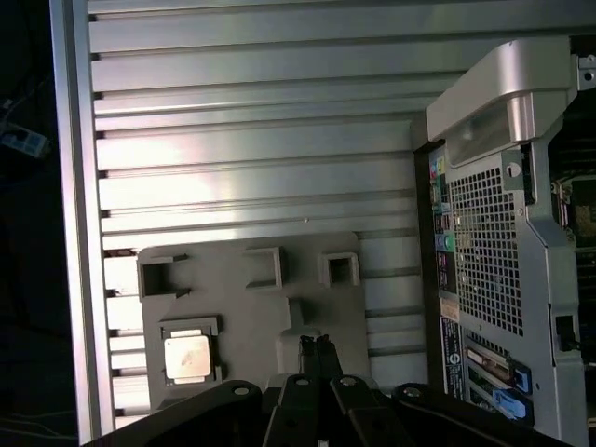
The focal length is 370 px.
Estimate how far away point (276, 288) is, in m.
0.326
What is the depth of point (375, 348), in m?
0.371
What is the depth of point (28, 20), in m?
1.190
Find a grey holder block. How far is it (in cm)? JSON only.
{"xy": [338, 267], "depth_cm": 35.5}
